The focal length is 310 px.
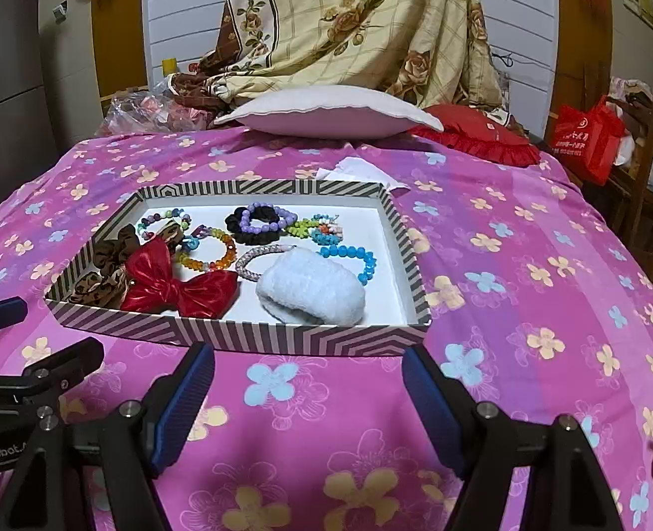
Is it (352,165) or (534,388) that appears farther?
(352,165)

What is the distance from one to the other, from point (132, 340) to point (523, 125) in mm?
1397

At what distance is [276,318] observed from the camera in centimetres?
23.7

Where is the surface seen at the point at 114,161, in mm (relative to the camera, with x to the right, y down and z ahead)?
(-503, -252, 572)

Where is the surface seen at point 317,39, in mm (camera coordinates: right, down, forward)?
(-15, -727, 788)

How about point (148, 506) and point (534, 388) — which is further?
point (534, 388)

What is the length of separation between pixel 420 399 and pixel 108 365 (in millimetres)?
225

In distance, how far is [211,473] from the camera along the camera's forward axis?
14.0 cm

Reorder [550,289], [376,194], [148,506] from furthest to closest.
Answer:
[376,194] → [550,289] → [148,506]

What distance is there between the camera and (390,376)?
0.203 meters

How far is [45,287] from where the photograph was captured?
232 mm

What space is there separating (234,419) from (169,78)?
43.38 inches

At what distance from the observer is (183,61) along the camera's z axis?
0.969 meters

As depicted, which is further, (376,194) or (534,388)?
(376,194)

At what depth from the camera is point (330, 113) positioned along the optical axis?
1.662 ft

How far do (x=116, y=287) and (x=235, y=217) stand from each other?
154mm

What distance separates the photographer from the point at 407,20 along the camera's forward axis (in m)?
0.676

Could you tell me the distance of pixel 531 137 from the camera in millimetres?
968

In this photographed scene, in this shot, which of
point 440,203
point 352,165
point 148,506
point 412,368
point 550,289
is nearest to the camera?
point 148,506

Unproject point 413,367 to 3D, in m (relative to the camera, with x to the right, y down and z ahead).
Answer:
(0.032, 0.037, 0.105)

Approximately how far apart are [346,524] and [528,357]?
19.4cm

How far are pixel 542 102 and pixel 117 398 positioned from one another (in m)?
1.488

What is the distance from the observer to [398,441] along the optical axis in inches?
6.43
